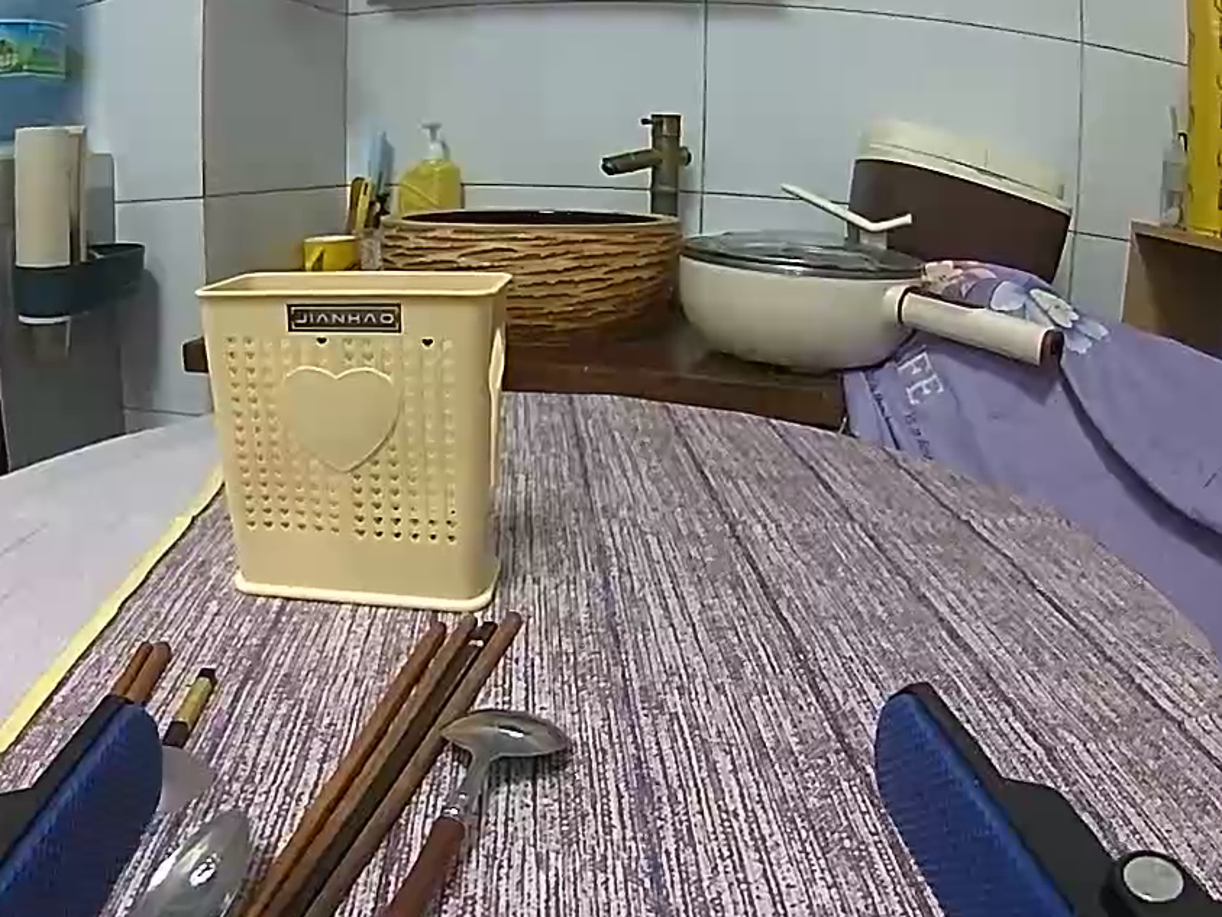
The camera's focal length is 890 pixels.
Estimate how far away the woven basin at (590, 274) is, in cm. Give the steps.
Real span ≈ 14.4 cm
Edges: (530, 338), (532, 210)
Span in pixels = √((532 − 530)² + (338 − 210)²) = 128 px
Distance = focal length × real span / span in pixels = 890 × 14.4 / 128 = 100.1 cm
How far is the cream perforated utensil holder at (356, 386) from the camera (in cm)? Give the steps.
Real span ≈ 13.4 cm
Edges: (218, 438), (495, 442)
Span in pixels = √((495 − 218)² + (442 − 438)²) = 277 px
Distance = focal length × real span / span in pixels = 890 × 13.4 / 277 = 43.1 cm
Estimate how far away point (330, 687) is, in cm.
35.8
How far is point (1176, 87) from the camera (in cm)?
103.0
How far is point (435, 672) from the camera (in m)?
0.36
